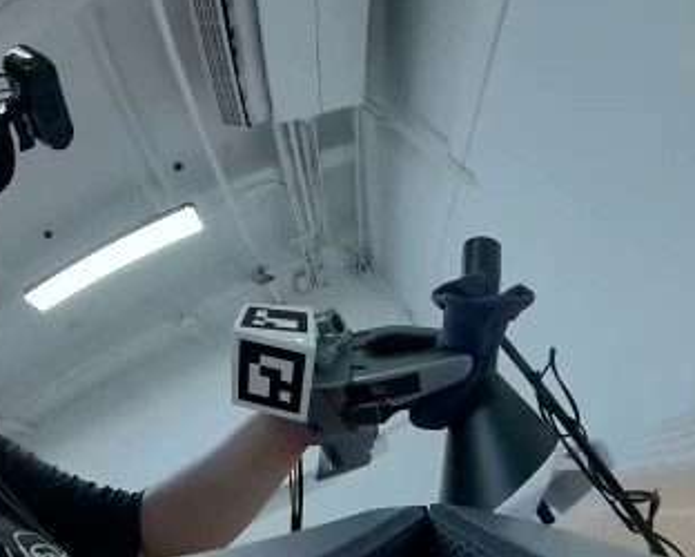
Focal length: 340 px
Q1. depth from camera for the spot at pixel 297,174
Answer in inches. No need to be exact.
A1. Maybe 99 inches.

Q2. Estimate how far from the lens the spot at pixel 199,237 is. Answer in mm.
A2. I'd say 2772 millimeters.

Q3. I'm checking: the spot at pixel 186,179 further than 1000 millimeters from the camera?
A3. yes

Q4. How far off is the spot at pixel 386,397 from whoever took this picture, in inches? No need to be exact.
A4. Approximately 10 inches.

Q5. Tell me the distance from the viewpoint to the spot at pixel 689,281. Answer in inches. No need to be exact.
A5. The camera is 25 inches from the spot at pixel 689,281.

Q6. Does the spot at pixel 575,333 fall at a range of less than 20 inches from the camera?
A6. no

